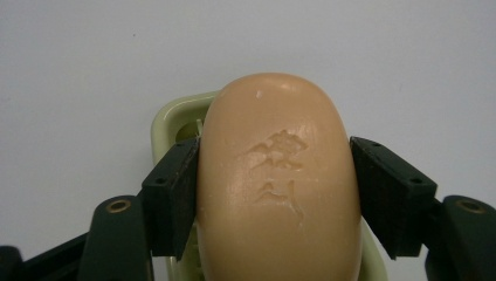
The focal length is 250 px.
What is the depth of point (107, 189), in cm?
14.1
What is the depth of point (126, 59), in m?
0.189
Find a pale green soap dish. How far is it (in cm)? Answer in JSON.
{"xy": [178, 121], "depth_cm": 13.4}
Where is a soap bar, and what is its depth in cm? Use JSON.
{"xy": [277, 206], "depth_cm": 7.3}
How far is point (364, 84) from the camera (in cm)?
18.7
